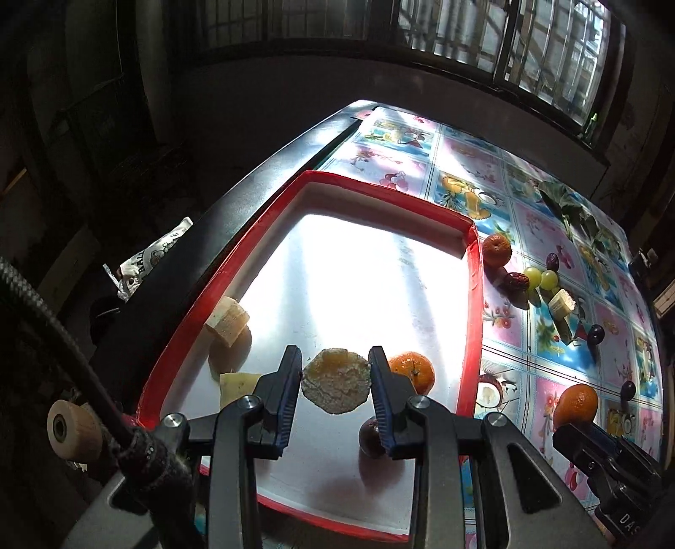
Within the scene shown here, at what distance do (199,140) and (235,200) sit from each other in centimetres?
175.4

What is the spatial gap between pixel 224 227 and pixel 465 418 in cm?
26.8

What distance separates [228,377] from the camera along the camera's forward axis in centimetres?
14.5

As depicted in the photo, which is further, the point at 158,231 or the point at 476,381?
the point at 158,231

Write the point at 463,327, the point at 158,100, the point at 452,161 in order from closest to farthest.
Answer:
the point at 463,327 → the point at 452,161 → the point at 158,100

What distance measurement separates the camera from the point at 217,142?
4.858ft

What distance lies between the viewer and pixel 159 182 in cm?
105.8

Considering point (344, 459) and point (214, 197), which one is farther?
point (214, 197)

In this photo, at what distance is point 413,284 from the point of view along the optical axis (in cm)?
23.1

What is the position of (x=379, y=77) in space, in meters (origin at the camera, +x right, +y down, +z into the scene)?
(0.216, -0.996, 0.939)

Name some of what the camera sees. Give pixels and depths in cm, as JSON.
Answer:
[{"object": "red-rimmed white tray", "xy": [475, 295], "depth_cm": 20.3}, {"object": "dark grape", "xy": [370, 437], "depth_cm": 13.4}, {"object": "pale yellow chunk", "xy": [236, 384], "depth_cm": 14.2}, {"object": "round yellowish fruit slice", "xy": [336, 382], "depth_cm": 10.3}]

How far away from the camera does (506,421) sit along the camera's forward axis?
62 mm

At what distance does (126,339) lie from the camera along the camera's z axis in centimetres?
17.5

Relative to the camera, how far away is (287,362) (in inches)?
4.12

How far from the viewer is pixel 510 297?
23.3cm

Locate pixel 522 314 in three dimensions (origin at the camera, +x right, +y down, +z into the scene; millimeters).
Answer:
(196, 30, 221)

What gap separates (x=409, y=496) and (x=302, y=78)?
1.545 m

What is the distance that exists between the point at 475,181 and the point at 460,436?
1.378 feet
